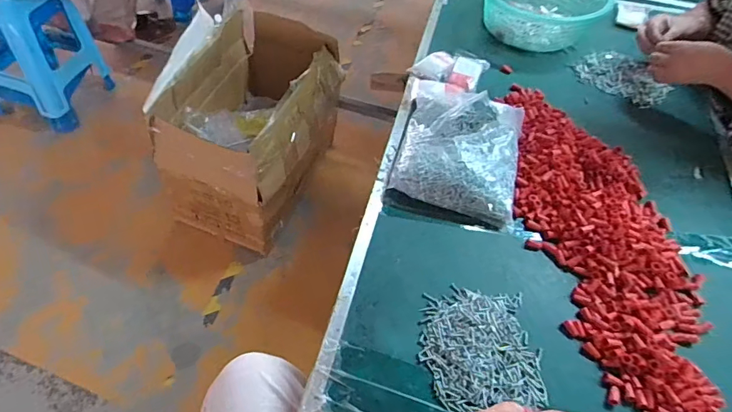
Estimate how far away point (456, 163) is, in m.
0.754
